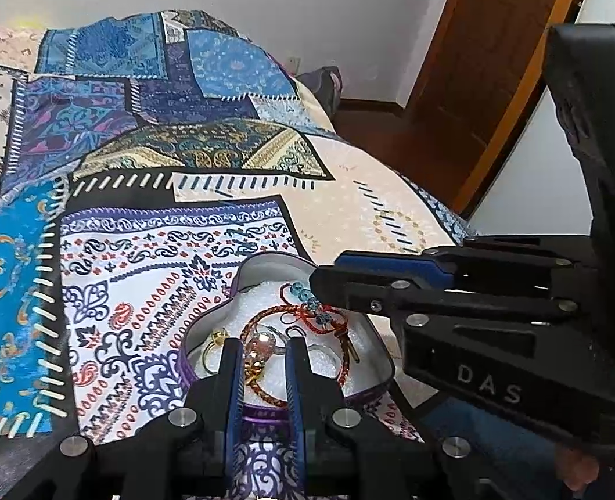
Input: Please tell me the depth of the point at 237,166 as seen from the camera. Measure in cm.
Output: 29.0 centimeters
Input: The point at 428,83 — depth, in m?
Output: 1.862 meters
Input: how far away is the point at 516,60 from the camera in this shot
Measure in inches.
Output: 51.2 inches
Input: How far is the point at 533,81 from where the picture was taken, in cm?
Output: 85.5 centimeters
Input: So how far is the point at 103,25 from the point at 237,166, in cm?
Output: 56.7 centimeters
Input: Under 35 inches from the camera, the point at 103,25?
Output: yes
